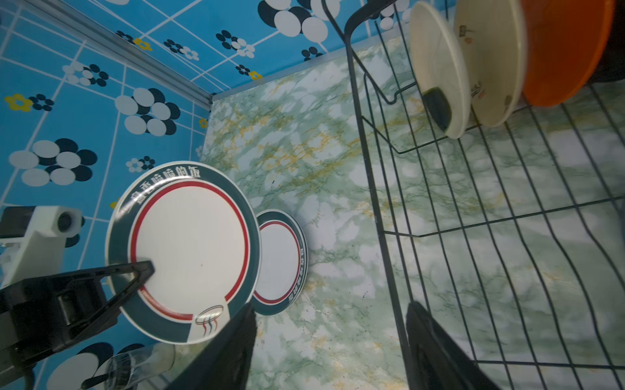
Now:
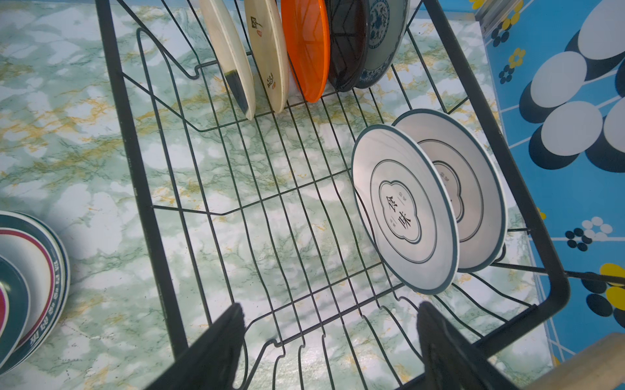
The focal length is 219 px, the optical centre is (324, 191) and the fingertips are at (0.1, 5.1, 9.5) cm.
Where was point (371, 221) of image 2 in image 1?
out of view
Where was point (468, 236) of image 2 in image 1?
out of view
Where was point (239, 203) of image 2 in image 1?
[436, 226]
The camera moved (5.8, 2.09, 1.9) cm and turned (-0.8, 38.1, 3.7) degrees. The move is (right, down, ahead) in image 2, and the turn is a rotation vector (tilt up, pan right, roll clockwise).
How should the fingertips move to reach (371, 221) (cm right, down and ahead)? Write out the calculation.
Same point in image 1: out of view, so can't triangulate
Depth by eye ≈ 29.2 cm
Right of the camera ≈ 6.2 cm
Down from the camera ≈ 3.7 cm
From the fingertips = (right, down, depth) − fingertips = (6.2, 3.7, 29.2) − (0.1, 5.1, 9.5) = (6.1, -1.4, 19.7) cm
Between the fingers? no
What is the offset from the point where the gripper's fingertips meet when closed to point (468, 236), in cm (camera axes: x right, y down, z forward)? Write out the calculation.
Same point in image 1: out of view, so can't triangulate
Depth by eye ≈ 21.4 cm
Right of the camera ≈ 14.0 cm
Down from the camera ≈ 4.1 cm
From the fingertips = (right, down, depth) − fingertips = (14.0, 4.1, 21.4) − (0.1, 5.1, 9.5) = (13.9, -1.0, 11.9) cm
Between the fingers? no
